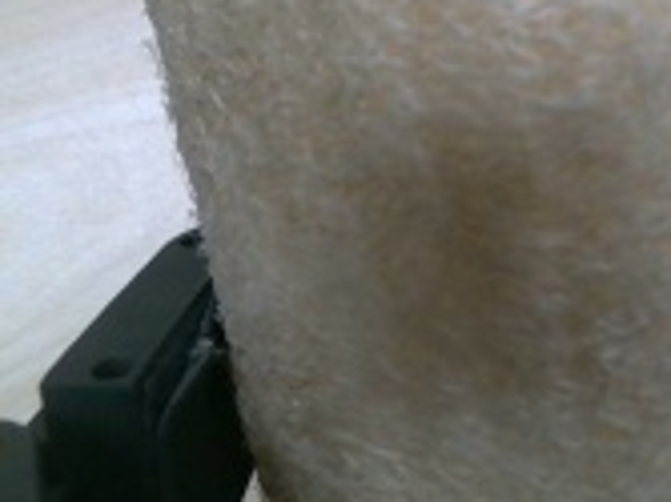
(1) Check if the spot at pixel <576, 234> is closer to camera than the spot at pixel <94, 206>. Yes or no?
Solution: yes
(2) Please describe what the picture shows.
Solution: The picture shows a close-up of a fuzzy, beige-brown object beside a black mechanical part, with a pale, lightly streaked surface behind them.
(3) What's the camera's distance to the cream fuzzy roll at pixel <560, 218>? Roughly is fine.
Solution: 5 cm
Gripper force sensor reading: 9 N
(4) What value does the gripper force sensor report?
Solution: The gripper force sensor reports 9 N.
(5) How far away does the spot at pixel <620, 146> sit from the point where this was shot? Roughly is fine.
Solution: 5 cm
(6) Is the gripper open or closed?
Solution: It cannot be determined with certainty, as only one side of what appears to be the gripper is visible.
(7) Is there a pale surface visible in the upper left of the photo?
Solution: Yes, a pale surface is visible in the upper left.
